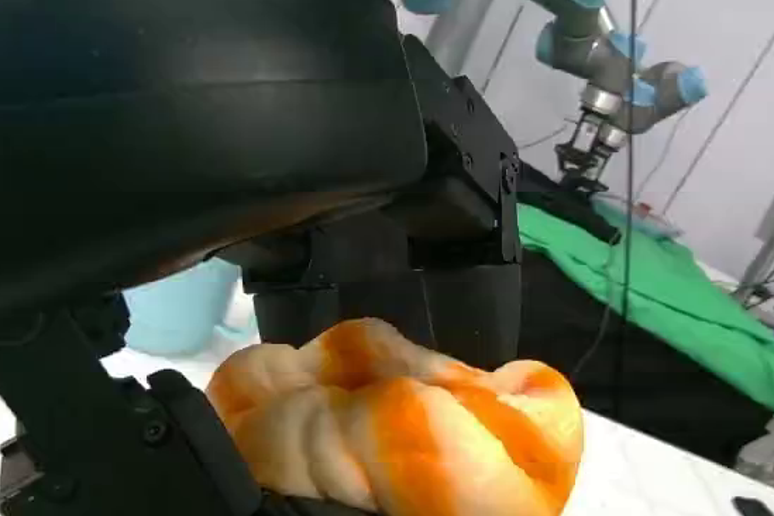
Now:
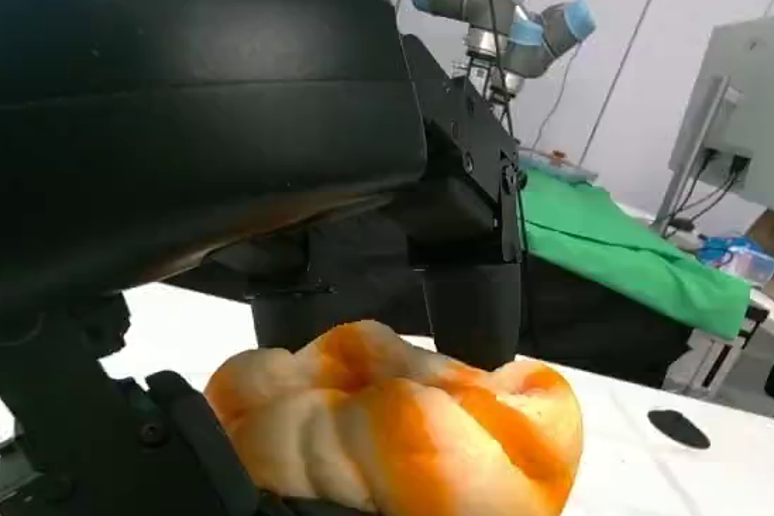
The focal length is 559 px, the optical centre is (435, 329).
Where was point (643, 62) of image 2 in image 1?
[741, 124]
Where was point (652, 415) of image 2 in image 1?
[736, 501]
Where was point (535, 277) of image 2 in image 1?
[627, 341]
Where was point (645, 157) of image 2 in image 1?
[728, 217]
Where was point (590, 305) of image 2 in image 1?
[677, 376]
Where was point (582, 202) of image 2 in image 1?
[671, 264]
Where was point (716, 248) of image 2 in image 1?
out of view
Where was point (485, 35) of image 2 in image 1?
[601, 94]
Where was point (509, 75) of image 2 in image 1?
[616, 131]
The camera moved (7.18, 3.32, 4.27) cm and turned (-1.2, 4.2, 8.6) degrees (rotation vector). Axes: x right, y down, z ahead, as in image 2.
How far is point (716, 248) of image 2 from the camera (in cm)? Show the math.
Same point in image 1: out of view, so can't triangulate
Depth by eye ≈ 105.5 cm
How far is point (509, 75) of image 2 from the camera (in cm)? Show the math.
Same point in image 1: (616, 131)
Lens distortion: small
With the camera's turn undone = (616, 131) rotated by (1.2, -4.2, -8.6) degrees = (541, 100)
Shift in x = 541 − 509 = 32 px
Pixels from centre = 541 − 435 = 106 px
Depth = (focal length × move right − pixels from centre × move ahead) / shift = (559 × 7.18 − 106 × 4.27) / 32 = (4013.62 − 452.62) / 32 = 3561 / 32 = 111.3 cm
